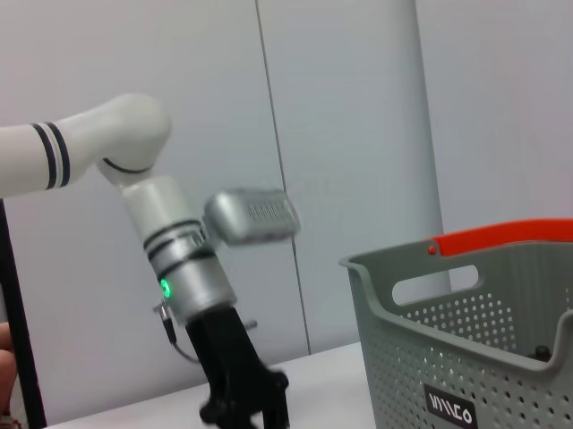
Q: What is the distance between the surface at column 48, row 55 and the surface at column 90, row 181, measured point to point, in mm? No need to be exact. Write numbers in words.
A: One hundred seventy-three millimetres.
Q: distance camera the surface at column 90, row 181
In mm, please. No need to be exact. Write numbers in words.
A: Seven hundred fifty-four millimetres.
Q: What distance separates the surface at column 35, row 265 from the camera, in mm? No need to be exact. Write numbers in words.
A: Seven hundred thirty-eight millimetres.
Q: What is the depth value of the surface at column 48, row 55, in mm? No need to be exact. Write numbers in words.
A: Seven hundred twenty-five millimetres.
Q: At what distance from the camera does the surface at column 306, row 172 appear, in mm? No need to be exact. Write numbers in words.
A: Eight hundred fifty-eight millimetres.
